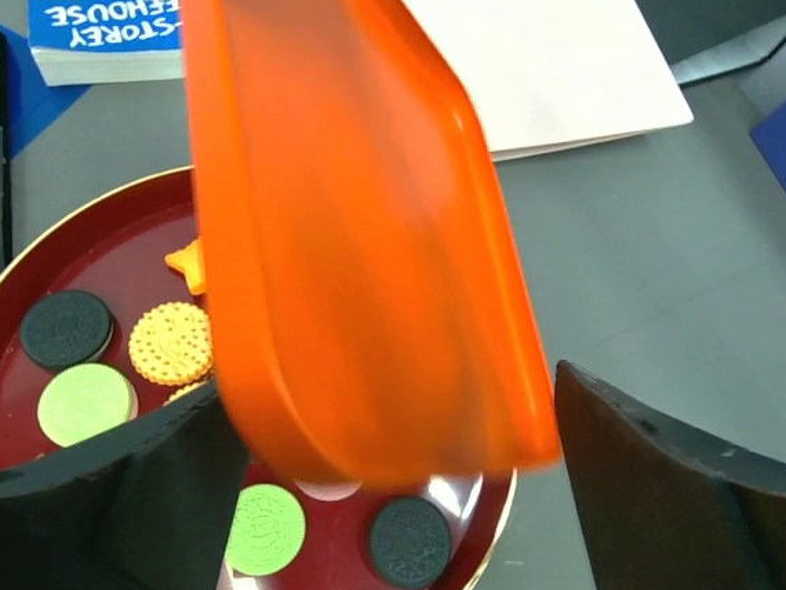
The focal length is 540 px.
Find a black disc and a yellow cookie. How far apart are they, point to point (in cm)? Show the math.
Black disc: at (410, 538), depth ≈ 28.4 cm
Yellow cookie: at (170, 348), depth ≈ 30.0 cm
Gap in the image plane ≈ 16.7 cm
Depth gap = 30.0 - 28.4 = 1.6 cm
Total distance = √(gap in the image plane² + depth gap²) = √(16.7² + 1.6²) = 16.8 cm
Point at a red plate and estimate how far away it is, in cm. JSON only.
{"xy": [106, 251], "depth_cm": 32.6}
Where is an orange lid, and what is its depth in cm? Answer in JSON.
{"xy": [443, 361], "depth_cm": 16.2}
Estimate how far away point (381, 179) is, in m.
0.174
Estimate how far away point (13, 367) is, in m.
0.290
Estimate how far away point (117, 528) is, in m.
0.079
